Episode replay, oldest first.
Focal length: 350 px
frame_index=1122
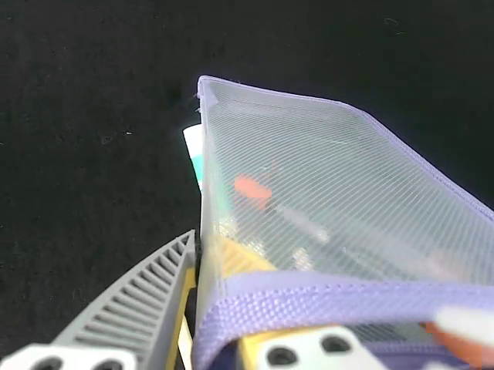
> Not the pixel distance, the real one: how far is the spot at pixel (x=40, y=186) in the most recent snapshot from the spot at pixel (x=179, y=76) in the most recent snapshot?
12.7 centimetres
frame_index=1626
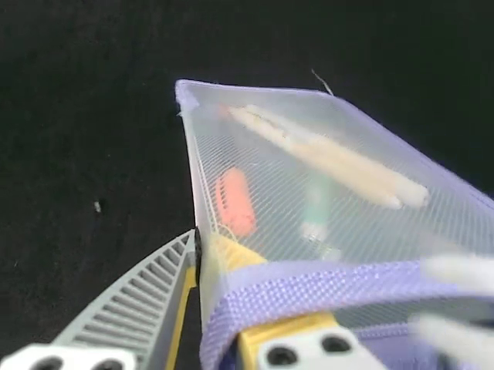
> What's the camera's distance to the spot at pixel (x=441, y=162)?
28.8 centimetres
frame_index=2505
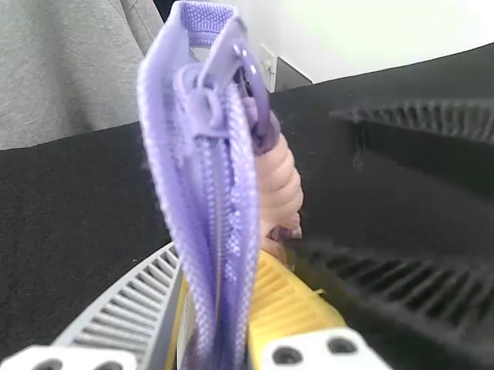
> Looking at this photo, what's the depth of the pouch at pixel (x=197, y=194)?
9.0 centimetres
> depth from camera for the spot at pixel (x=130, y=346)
7.5 centimetres
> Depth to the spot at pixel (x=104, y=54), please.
46.3 centimetres
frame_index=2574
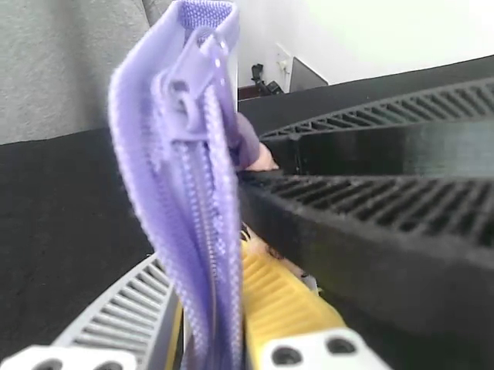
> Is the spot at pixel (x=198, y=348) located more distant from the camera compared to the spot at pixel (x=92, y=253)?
No
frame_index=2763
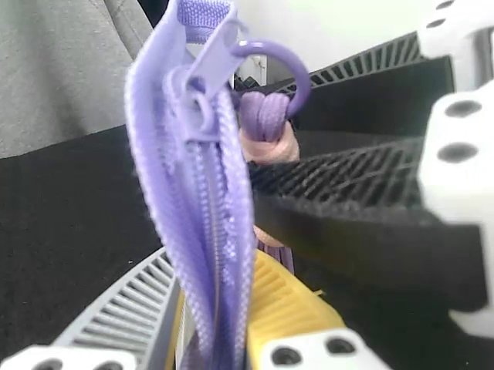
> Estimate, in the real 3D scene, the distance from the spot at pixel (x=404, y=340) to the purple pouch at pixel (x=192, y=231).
21.9 centimetres
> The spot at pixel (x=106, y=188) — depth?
38.7 centimetres
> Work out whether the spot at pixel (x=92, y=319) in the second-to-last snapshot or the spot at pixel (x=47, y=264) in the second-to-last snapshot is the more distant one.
The spot at pixel (x=47, y=264) in the second-to-last snapshot
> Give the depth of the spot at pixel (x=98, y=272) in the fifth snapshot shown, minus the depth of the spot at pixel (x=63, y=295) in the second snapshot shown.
4.1 centimetres
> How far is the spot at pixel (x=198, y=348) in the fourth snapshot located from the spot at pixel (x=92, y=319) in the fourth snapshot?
2.7 centimetres
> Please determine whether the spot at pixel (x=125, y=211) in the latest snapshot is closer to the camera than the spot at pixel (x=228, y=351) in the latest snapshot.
No
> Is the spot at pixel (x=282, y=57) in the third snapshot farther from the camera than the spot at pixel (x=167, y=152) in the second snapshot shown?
Yes
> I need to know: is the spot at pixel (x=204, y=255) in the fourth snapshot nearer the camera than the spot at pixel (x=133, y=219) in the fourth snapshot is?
Yes
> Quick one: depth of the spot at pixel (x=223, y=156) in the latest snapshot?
8.6 centimetres
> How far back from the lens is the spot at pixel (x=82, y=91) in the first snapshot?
25.5 centimetres
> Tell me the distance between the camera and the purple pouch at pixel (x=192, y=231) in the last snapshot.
8.6 centimetres
